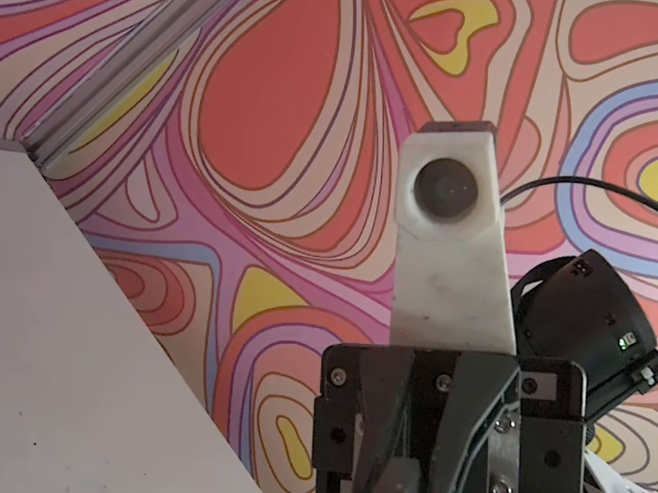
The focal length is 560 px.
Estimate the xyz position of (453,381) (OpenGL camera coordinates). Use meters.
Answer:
(0.041, -0.041, -0.174)

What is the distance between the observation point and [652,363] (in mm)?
266

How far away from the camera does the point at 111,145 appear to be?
0.830 m

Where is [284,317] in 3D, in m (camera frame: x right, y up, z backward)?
(-0.058, -0.096, -0.786)

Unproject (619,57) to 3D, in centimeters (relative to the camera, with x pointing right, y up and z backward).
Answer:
(35.3, 21.1, -67.5)

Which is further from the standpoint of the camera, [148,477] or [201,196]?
[201,196]

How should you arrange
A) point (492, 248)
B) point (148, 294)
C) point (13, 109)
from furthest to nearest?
point (148, 294)
point (13, 109)
point (492, 248)

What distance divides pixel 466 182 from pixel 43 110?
74.7cm

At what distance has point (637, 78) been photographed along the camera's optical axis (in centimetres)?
67.0

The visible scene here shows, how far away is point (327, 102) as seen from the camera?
2.487 feet

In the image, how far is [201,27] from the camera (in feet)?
2.593

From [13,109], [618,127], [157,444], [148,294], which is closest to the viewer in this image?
[157,444]

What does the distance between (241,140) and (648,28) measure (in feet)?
1.717

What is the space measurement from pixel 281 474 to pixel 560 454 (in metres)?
0.675

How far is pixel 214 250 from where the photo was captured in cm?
80.5

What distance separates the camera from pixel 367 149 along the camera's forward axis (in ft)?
2.455

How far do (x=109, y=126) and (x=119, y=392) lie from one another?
365 mm

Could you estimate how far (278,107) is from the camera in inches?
30.42

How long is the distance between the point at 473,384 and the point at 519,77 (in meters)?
0.610

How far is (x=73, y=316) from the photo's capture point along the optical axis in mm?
657

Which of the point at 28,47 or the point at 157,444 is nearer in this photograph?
the point at 157,444

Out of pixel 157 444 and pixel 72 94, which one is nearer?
pixel 157 444

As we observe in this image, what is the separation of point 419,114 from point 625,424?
0.467 metres
